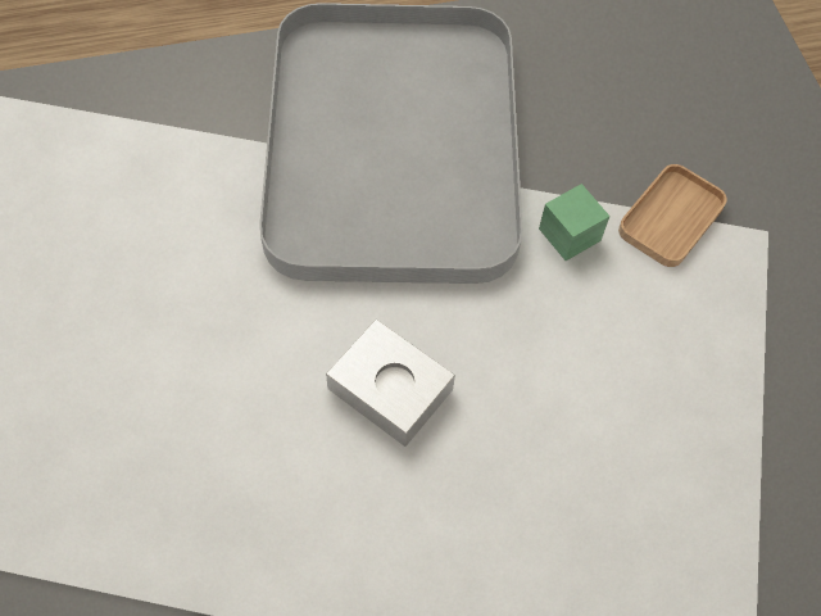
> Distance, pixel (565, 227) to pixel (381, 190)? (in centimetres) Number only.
15.3
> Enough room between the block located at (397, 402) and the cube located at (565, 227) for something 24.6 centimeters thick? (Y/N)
N
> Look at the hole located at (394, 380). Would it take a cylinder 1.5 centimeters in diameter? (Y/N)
Y
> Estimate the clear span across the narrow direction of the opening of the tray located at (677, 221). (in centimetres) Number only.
5.3
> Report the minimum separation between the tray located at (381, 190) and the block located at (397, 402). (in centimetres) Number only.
4.6
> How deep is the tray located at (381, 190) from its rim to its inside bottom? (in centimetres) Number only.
2.1
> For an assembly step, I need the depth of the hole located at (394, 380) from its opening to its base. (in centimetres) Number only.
0.7
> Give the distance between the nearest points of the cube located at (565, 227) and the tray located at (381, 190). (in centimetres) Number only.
1.6
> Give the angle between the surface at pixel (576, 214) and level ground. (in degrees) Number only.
0
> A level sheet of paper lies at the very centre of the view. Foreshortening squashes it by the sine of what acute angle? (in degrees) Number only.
62
